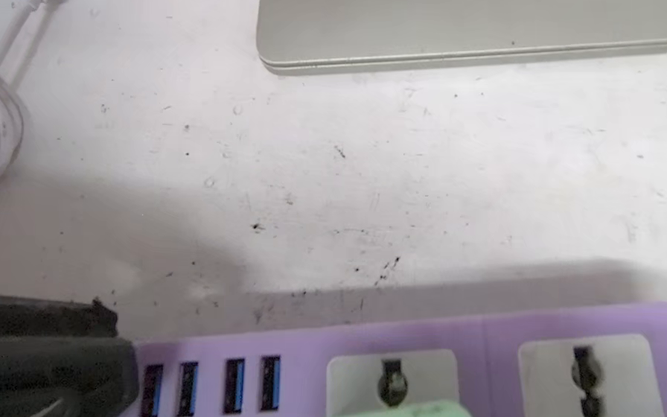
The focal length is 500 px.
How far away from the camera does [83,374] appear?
12.2 centimetres

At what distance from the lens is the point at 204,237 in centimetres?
18.7

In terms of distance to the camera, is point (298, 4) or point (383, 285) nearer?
point (383, 285)

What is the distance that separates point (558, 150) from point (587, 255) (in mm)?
37

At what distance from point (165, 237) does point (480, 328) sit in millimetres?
116

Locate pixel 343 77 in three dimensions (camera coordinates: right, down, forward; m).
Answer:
(0.005, -0.049, 0.198)

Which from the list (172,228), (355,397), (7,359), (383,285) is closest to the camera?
(7,359)

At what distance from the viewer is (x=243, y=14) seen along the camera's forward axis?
216mm

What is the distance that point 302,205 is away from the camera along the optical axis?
0.18 metres

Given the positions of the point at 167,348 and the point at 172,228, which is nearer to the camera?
the point at 167,348

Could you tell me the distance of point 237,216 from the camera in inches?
7.38

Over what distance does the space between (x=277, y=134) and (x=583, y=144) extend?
11.4 centimetres

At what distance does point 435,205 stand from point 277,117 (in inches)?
2.74

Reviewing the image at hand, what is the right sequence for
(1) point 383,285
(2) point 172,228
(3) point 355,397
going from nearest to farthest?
(3) point 355,397 → (1) point 383,285 → (2) point 172,228

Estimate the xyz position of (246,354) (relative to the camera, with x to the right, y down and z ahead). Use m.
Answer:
(-0.021, 0.035, 0.141)

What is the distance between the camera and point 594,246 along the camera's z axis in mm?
158

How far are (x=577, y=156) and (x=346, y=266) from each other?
9.0cm

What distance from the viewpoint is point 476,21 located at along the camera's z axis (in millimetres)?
181

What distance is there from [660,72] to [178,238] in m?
0.19

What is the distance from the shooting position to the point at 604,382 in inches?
4.68

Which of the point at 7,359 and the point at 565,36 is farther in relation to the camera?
the point at 565,36

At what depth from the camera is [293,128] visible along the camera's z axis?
19.5 cm

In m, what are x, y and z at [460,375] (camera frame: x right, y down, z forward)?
(0.033, 0.040, 0.127)
